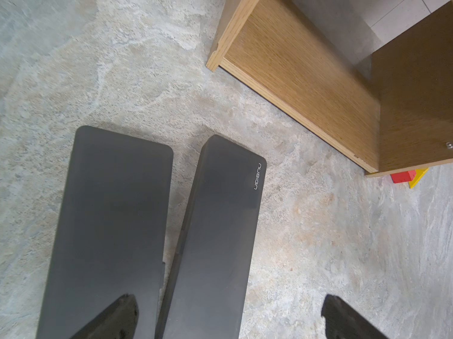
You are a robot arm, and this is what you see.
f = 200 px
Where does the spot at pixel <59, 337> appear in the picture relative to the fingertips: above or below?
below

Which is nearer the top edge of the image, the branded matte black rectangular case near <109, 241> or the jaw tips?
the branded matte black rectangular case near <109, 241>

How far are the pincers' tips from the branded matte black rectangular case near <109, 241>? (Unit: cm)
9.7

